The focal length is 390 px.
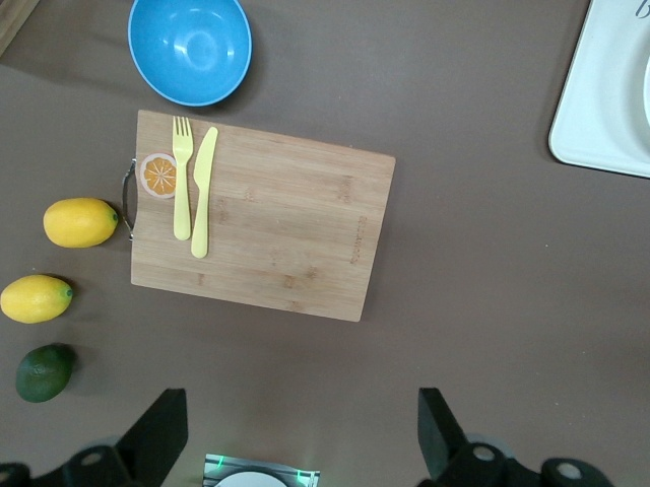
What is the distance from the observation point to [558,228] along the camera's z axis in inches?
21.37

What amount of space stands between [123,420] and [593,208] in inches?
30.51

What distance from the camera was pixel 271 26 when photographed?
472 mm

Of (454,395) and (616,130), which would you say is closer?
(616,130)

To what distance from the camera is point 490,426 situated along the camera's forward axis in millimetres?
633

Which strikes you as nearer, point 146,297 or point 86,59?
point 86,59

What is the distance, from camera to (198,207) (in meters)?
0.515

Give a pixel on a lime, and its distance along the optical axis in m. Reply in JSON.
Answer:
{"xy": [44, 372], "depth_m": 0.544}

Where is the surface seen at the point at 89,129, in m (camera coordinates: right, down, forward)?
(-0.308, -0.154, 0.505)

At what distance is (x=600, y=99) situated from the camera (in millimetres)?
494

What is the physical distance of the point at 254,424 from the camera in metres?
0.630

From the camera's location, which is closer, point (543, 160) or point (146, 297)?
point (543, 160)

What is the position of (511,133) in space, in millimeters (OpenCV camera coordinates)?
(238, -149, 508)

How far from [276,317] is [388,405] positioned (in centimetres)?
23.0

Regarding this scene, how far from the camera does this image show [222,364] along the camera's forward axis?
600mm

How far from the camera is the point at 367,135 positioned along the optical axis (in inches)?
20.00

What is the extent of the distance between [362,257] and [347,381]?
208 millimetres

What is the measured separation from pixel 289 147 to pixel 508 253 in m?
0.335
